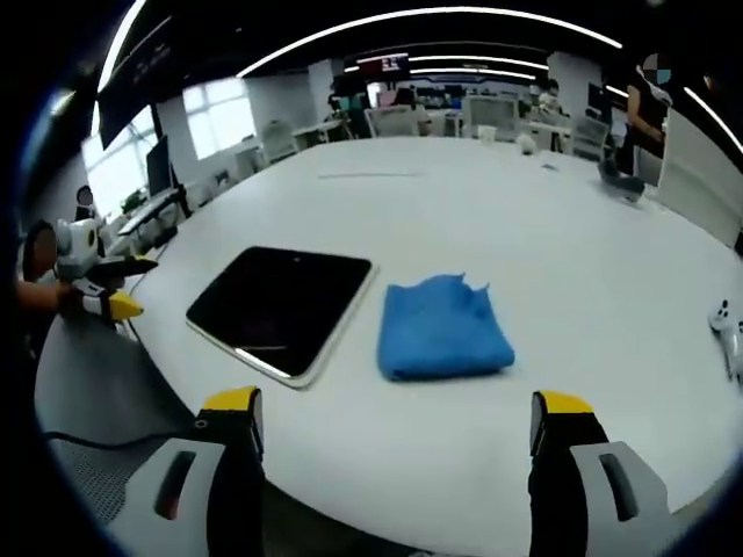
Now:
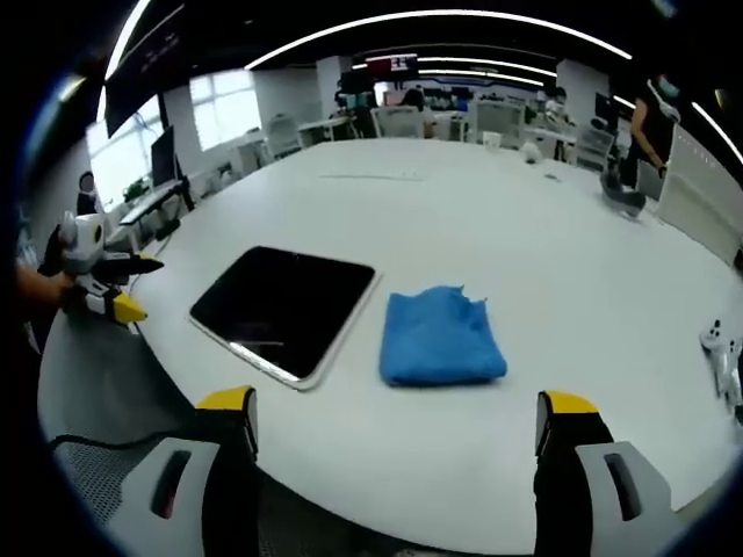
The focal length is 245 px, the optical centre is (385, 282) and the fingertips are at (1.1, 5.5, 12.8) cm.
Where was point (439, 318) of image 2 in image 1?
[440, 307]
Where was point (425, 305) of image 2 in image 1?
[425, 295]
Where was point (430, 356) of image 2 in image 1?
[431, 348]
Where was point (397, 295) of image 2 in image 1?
[395, 286]
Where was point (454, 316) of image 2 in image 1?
[456, 304]
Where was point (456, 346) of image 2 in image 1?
[459, 335]
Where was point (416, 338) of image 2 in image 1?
[416, 329]
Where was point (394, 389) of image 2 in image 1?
[395, 383]
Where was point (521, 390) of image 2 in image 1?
[529, 380]
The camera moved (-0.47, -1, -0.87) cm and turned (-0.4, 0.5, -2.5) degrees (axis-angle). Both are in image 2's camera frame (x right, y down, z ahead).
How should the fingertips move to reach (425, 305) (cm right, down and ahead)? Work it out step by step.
Same point in image 1: (425, 295)
Lens distortion: small
Corrected for the turn = (425, 295) rotated by (0.4, -0.5, 2.5) degrees = (422, 295)
Shift in y = 295 - 305 = -10 px
Pixels from centre = 295 - 282 = 13 px
Depth = (focal length * move down - pixels from centre * move ahead) / shift = (245 * (-1) - 13 * (-0.87)) / (-10) = (-245 - (-11.31)) / (-10) = -233.69 / (-10) = 23.4 cm
Right of the camera = (x - centre x) * depth / focal length = (425 - 385) * 23.4 / 245 = 3.8 cm
Down from the camera = (y - centre y) * depth / focal length = (305 - 282) * 23.4 / 245 = 2.2 cm
Offset = (right, down, depth) - fingertips = (3.8, 2.2, 23.4) - (1.1, 5.5, 12.8) = (2.7, -3.3, 10.6) cm
Would closing now pinch that exact spot? no
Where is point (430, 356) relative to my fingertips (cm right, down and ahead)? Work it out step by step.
Same point in image 1: (431, 348)
Lens distortion: small
Corrected for the turn = (431, 348) rotated by (0.4, -0.5, 2.5) degrees = (426, 348)
Shift in y = 348 - 356 = -8 px, too small to triangulate
Depth: about 18.1 cm
Right of the camera: about 3.5 cm
Down from the camera: about 5.7 cm
Offset = (right, down, depth) - fingertips = (3.5, 5.7, 18.1) - (1.1, 5.5, 12.8) = (2.4, 0.2, 5.3) cm
Would closing now pinch that exact spot? no
